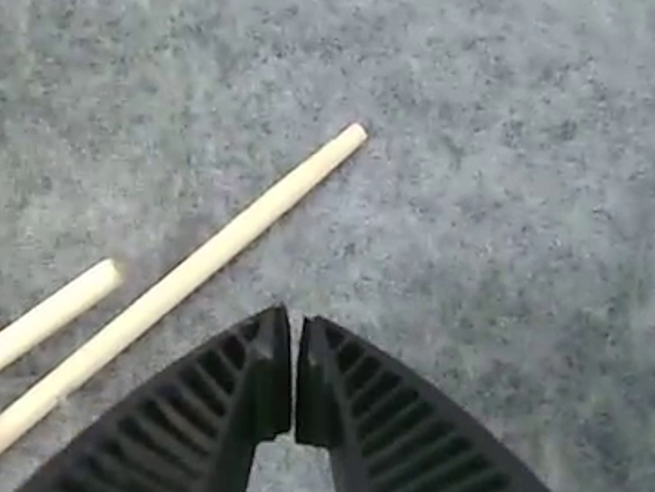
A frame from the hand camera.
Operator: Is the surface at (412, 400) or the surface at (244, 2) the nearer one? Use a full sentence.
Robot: Looking at the surface at (412, 400) and the surface at (244, 2), the camera sits closer to the surface at (412, 400).
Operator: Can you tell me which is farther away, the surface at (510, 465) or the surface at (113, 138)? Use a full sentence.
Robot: Ranking the surface at (510, 465) and the surface at (113, 138) by depth, the farther comes out as the surface at (113, 138).
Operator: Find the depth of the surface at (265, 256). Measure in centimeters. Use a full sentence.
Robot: From the viewpoint of this photo, the surface at (265, 256) is 17.0 cm away.
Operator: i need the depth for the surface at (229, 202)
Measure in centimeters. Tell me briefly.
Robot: The surface at (229, 202) is at a depth of 17.5 cm.
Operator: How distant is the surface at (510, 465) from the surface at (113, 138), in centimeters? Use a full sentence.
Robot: The straight-line distance between the surface at (113, 138) and the surface at (510, 465) is 12.3 cm.
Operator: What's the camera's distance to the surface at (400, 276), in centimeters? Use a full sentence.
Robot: By my estimate, the surface at (400, 276) is 16.3 cm from the camera.
